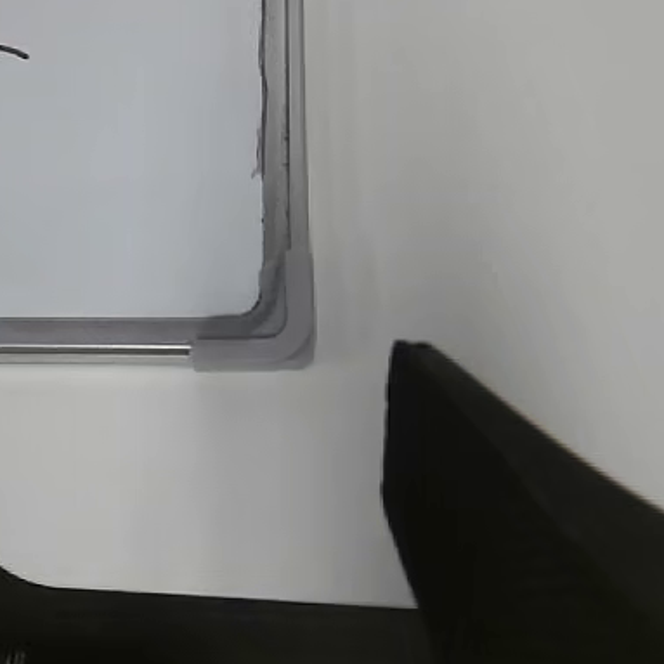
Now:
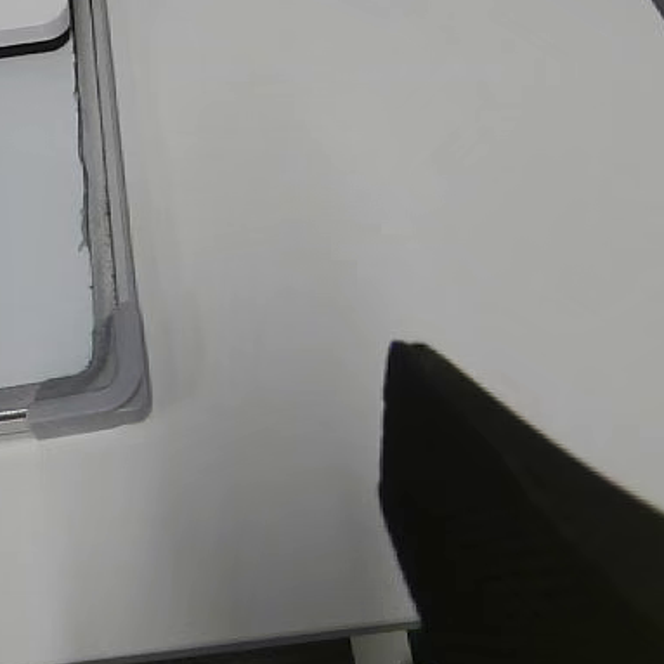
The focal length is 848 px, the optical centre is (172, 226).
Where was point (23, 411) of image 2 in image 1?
[183, 348]
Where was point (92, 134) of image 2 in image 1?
[275, 41]
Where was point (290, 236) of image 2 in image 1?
[486, 187]
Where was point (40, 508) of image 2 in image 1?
[195, 445]
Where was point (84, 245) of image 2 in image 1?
[257, 172]
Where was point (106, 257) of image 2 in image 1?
[281, 189]
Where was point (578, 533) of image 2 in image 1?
on the gripper
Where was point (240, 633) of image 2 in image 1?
[385, 603]
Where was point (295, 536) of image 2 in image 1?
hidden
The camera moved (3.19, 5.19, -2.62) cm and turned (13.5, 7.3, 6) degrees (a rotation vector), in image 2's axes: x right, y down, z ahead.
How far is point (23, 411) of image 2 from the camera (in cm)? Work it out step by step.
Match in image 1: (183, 348)
Lens distortion: small
Corrected for the turn = (183, 348) rotated by (-13.5, -7.3, -6) degrees = (96, 568)
Shift in y = 568 - 411 = 157 px
Pixels from centre = 568 - 226 = 342 px
Depth = (focal length * move down - pixels from centre * move ahead) / shift = (848 * 5.19 - 342 * (-2.62)) / 157 = (4401.12 - (-896.04)) / 157 = 5297.16 / 157 = 33.7 cm
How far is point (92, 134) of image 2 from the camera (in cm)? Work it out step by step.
Match in image 1: (275, 41)
Lens distortion: small
Corrected for the turn = (275, 41) rotated by (-13.5, -7.3, -6) degrees = (156, 240)
Shift in y = 240 - 134 = 106 px
Pixels from centre = 240 - 226 = 14 px
Depth = (focal length * move down - pixels from centre * move ahead) / shift = (848 * 5.19 - 14 * (-2.62)) / 106 = (4401.12 - (-36.68)) / 106 = 4437.8 / 106 = 41.9 cm
